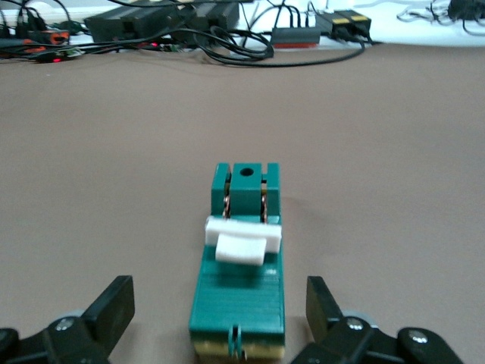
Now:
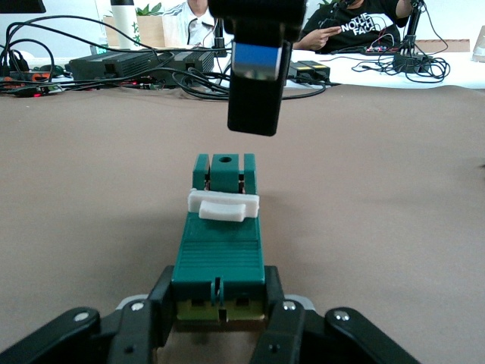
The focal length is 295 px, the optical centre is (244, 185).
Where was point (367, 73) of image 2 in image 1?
[415, 23]
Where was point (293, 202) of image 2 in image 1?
[321, 208]
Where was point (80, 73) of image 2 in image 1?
[98, 32]
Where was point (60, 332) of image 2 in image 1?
on the gripper
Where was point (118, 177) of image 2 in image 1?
[138, 170]
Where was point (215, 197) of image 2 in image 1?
[234, 230]
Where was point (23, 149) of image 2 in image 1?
[45, 130]
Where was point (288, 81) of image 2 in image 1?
[322, 38]
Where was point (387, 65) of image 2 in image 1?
[441, 12]
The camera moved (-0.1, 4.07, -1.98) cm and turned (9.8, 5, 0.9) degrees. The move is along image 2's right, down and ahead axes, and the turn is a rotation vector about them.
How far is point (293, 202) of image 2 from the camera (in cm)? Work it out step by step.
Match in image 1: (321, 208)
Lens distortion: small
With the camera's turn undone = (321, 208) rotated by (-9.8, -5, -0.9) degrees = (296, 258)
Shift in y = 258 - 202 = 56 px
Pixels from centre = 258 - 185 = 73 px
Depth = (focal length * move down - pixels from centre * move ahead) / shift = (295 * 4.07 - 73 * (-1.98)) / 56 = (1200.65 - (-144.54)) / 56 = 1345.19 / 56 = 24.0 cm
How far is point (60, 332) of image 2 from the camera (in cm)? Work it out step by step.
Match in image 1: it moves with the camera, so can't triangulate
Depth: about 9.9 cm
